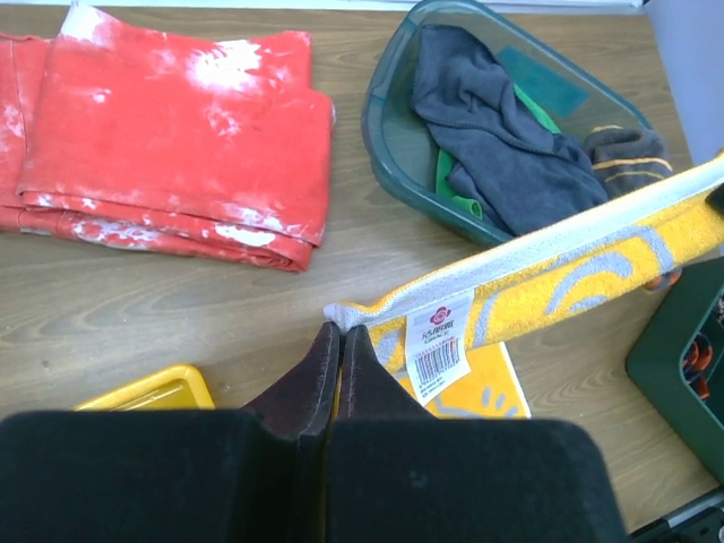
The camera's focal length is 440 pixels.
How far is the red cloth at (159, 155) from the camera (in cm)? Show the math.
Real span ≈ 20.8 cm
Opposite edges: (148, 249), (174, 35)
Span in pixels = √((174 - 148)² + (249 - 35)²) = 216 px
Depth = focal length × real span / span in pixels = 440 × 20.8 / 216 = 42.4 cm
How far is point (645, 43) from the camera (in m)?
0.693
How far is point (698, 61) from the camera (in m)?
0.690
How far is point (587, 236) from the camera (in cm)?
19.2
